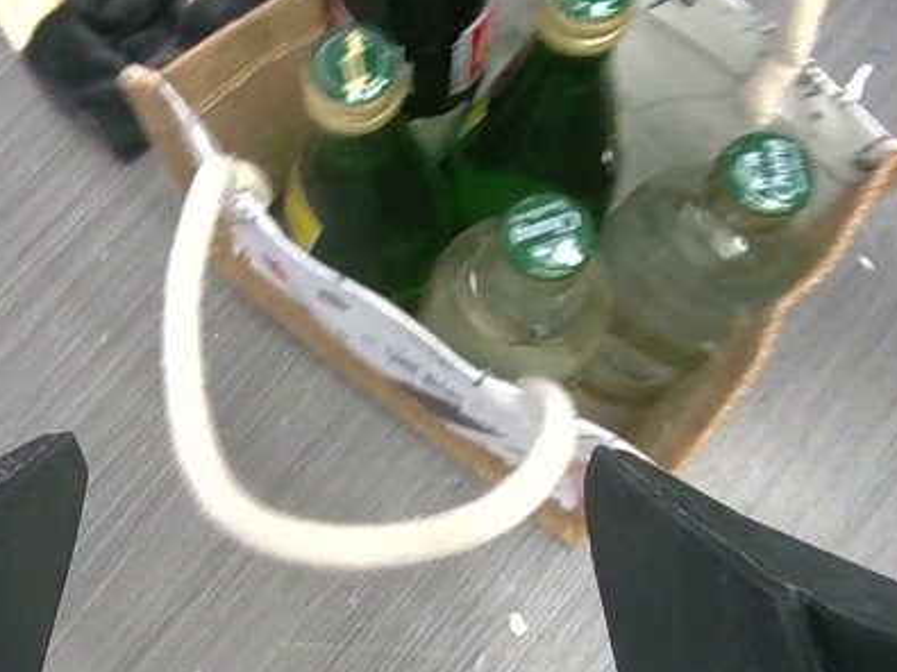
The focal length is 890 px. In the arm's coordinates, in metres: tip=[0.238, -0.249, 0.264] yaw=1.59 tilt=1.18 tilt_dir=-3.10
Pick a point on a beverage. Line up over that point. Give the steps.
Beverage: pixel (518, 296)
Spot straight below the gripper: (376, 563)
Gap right in the image ≈ 0.046 m
Gap up in the image ≈ 0.065 m
Image right, in the arm's axes = (cos(yaw), sin(yaw)) = (cos(1.59), sin(1.59)) = (-0.019, 1.000)
Image up, in the arm's axes = (-sin(yaw), cos(yaw)) = (-1.000, -0.019)
Move = gap right · image right + gap up · image up = 0.046 · (-0.019, 1.000) + 0.065 · (-1.000, -0.019) = (-0.066, 0.045) m
Target = tip + move = (0.238, -0.249) + (-0.066, 0.045) = (0.172, -0.204) m
Length of the move = √((-0.066)² + 0.045²) = 0.080 m
Already lined up (within 0.02 m)? 0.080 ≥ 0.02, so no
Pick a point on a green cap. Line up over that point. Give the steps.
Green cap: pixel (543, 228)
Spot straight below the gripper: (376, 563)
Gap right in the image ≈ 0.052 m
Gap up in the image ≈ 0.078 m
Image right, in the arm's axes = (cos(yaw), sin(yaw)) = (cos(1.59), sin(1.59)) = (-0.019, 1.000)
Image up, in the arm's axes = (-sin(yaw), cos(yaw)) = (-1.000, -0.019)
Move = gap right · image right + gap up · image up = 0.052 · (-0.019, 1.000) + 0.078 · (-1.000, -0.019) = (-0.079, 0.051) m
Target = tip + move = (0.238, -0.249) + (-0.079, 0.051) = (0.159, -0.198) m
Length of the move = √((-0.079)² + 0.051²) = 0.094 m
Already lined up (within 0.02 m)? 0.094 ≥ 0.02, so no
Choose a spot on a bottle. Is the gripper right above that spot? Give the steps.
Bottle: pixel (369, 198)
Spot straight below the gripper: (376, 563)
Gap right in the image ≈ 0.002 m
Gap up in the image ≈ 0.108 m
Image right, in the arm's axes = (cos(yaw), sin(yaw)) = (cos(1.59), sin(1.59)) = (-0.019, 1.000)
Image up, in the arm's axes = (-sin(yaw), cos(yaw)) = (-1.000, -0.019)
Move = gap right · image right + gap up · image up = 0.002 · (-0.019, 1.000) + 0.108 · (-1.000, -0.019) = (-0.108, 0.000) m
Target = tip + move = (0.238, -0.249) + (-0.108, 0.000) = (0.130, -0.249) m
Length of the move = √((-0.108)² + 0.000²) = 0.108 m
Lined up (within 0.02 m)? 0.108 ≥ 0.02, so no
